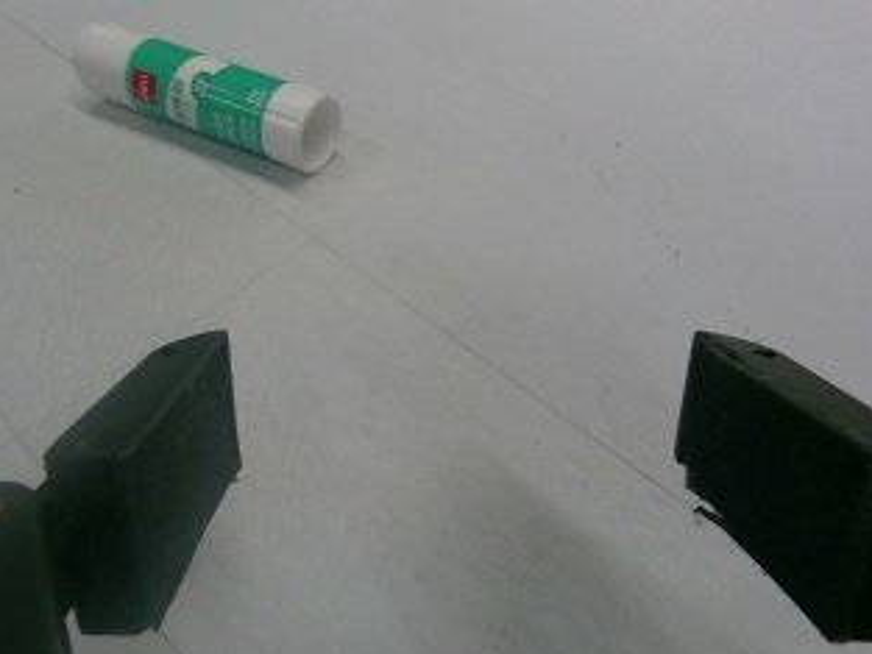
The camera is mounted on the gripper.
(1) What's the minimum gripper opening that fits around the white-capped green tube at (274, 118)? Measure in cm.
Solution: 2.3 cm
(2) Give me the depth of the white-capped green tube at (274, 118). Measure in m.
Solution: 0.184 m
